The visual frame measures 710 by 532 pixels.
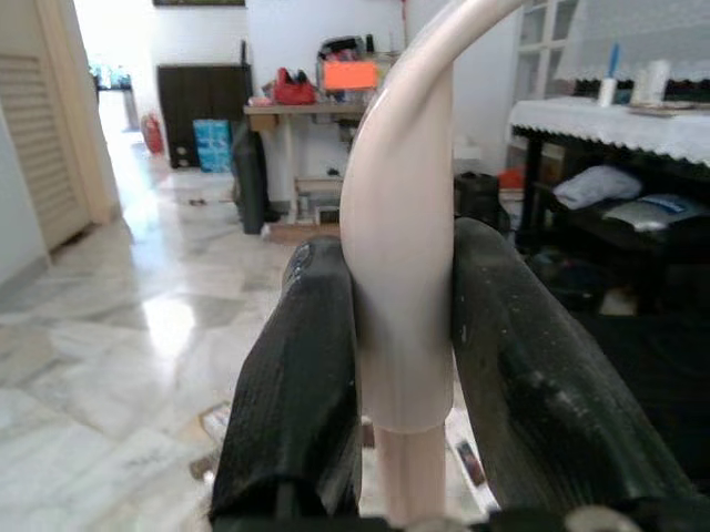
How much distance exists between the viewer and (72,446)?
1.09 metres

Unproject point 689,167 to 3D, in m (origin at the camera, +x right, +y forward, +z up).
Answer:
(0.874, 1.170, 0.238)

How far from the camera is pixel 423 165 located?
7.2 centimetres

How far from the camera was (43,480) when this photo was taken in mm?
1003

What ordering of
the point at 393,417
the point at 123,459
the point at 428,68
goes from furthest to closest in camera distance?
the point at 123,459 > the point at 393,417 > the point at 428,68

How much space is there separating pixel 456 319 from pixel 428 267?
0.037ft

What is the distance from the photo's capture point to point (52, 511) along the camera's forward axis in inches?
36.92

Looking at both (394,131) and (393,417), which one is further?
(393,417)

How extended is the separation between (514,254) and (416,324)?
0.073 ft

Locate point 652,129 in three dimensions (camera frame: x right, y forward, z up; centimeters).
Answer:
(83.1, 124.9, 36.3)

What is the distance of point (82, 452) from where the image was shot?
1069mm

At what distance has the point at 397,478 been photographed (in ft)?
0.36

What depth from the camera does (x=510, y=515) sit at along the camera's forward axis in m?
0.08

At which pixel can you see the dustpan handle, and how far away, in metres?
[398, 245], 0.077 metres

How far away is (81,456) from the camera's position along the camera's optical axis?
3.485 ft

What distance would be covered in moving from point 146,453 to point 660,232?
4.652 ft

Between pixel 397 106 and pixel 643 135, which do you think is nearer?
pixel 397 106

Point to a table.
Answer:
[632, 123]

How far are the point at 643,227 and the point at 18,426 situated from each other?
1726 millimetres
